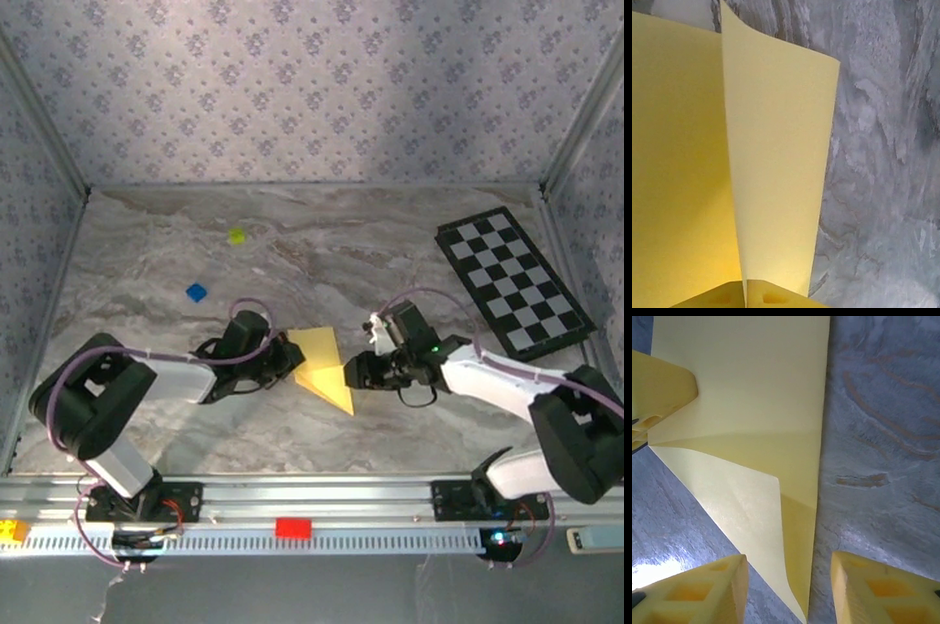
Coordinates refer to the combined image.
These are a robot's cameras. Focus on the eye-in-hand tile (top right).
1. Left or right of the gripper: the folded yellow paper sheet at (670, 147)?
left
